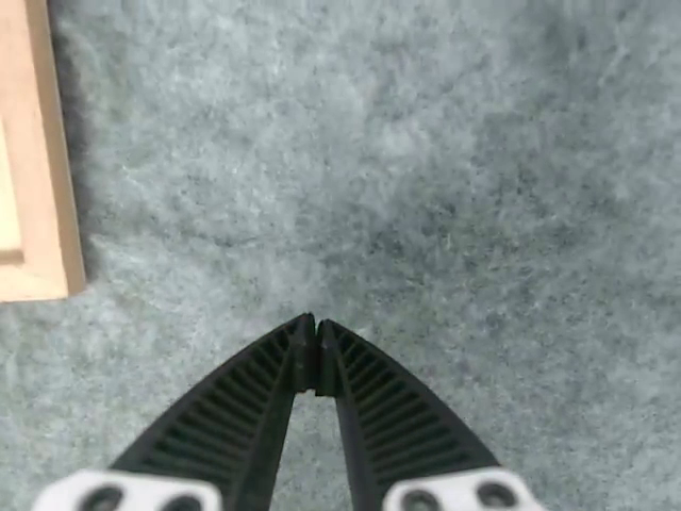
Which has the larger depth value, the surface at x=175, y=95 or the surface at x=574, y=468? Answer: The surface at x=574, y=468.
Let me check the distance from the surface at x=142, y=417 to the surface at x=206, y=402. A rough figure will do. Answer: 60 mm.
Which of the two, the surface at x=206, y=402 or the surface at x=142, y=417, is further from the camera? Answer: The surface at x=142, y=417.
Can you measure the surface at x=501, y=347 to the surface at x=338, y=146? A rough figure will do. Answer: 74 mm.
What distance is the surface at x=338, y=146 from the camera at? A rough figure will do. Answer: 129 mm.
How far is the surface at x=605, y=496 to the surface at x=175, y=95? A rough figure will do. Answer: 172 mm.
